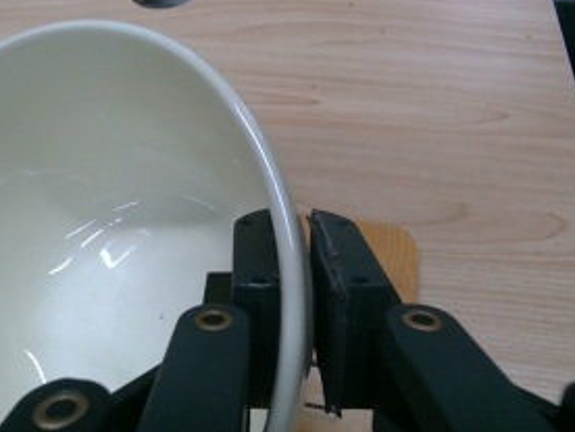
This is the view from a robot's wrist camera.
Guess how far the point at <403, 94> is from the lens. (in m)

0.251

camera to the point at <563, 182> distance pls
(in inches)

8.7

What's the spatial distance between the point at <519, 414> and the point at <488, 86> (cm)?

23.8

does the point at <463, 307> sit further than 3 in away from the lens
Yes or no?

Yes.

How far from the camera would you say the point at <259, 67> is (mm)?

262

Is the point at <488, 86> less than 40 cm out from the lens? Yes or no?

Yes.

